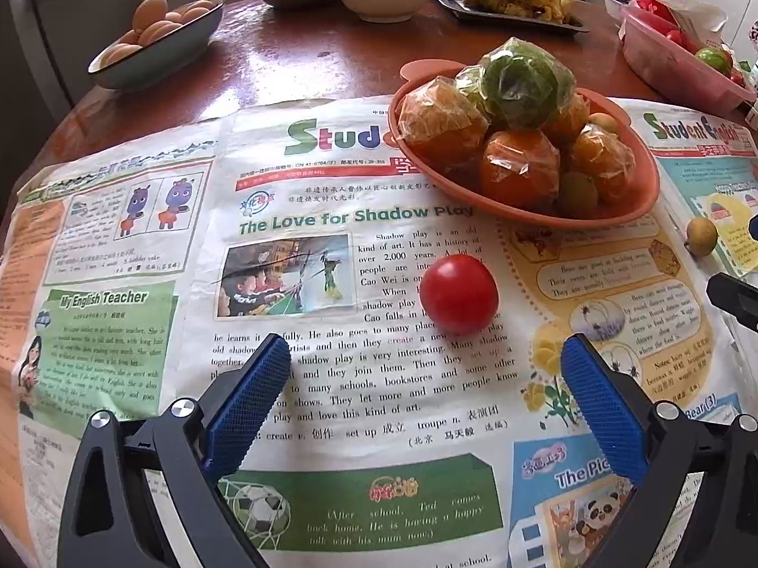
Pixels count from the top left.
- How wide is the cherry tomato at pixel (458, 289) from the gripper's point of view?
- 27mm.
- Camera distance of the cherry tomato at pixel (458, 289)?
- 115mm.
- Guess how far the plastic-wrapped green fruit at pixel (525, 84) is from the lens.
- 123mm.
